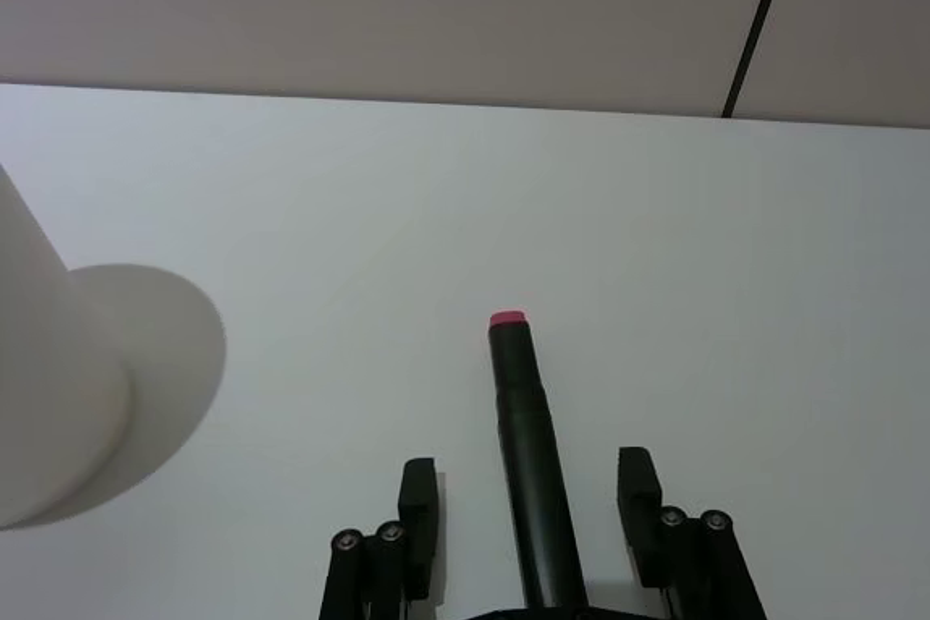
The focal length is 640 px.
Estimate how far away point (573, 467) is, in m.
0.20
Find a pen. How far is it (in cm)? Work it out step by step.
Location: (515, 379)
Edges: (504, 466), (558, 456)
Size in pixels = sqrt((558 - 504)^2 + (466 - 456)^2) = 55 px
Physical size: about 1.5 cm
Distance from the camera = focal length * physical size / size in pixels = 640 * 1.5 / 55 = 17.5 cm
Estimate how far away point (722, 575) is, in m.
0.13
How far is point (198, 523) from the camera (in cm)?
18.7
